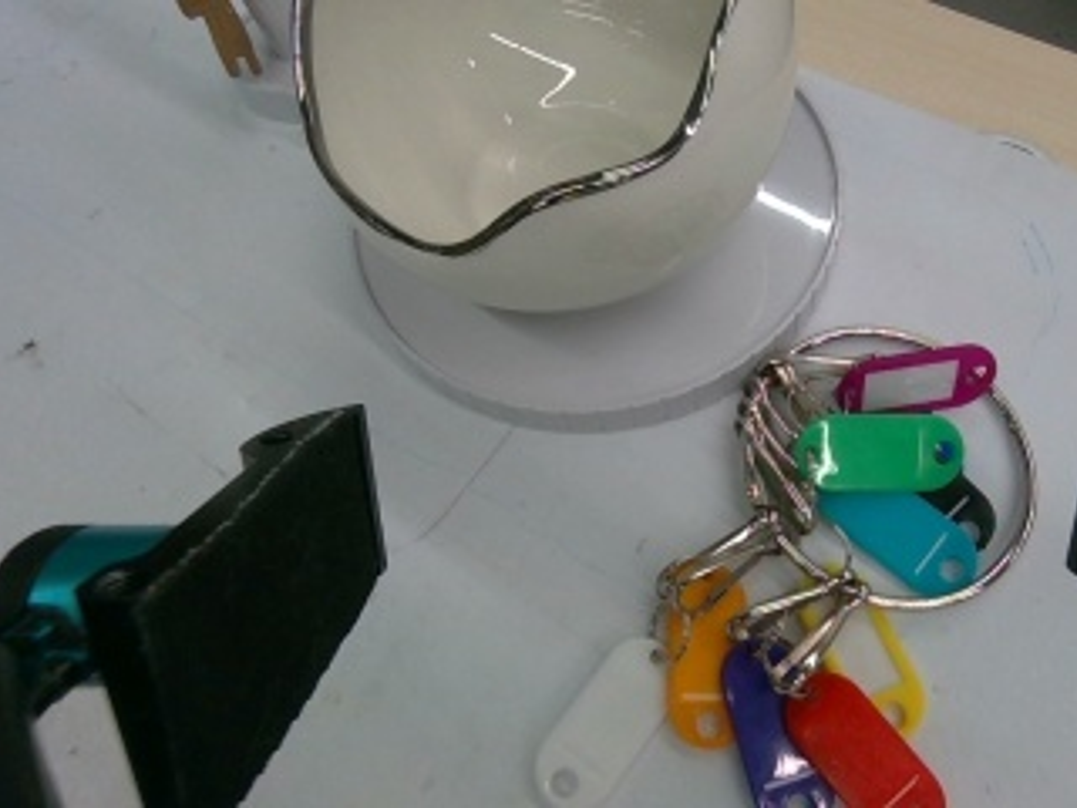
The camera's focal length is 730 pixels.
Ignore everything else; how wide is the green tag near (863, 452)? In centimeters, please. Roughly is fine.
2cm
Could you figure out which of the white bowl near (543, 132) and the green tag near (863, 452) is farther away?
The white bowl
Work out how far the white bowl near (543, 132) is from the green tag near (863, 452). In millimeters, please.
152mm
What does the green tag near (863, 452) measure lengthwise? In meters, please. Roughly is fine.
0.05m
